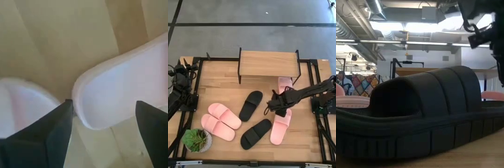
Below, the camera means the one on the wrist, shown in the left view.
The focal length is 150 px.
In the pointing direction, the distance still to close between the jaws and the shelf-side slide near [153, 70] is 0.11 metres.
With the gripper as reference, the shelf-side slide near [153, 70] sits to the right.
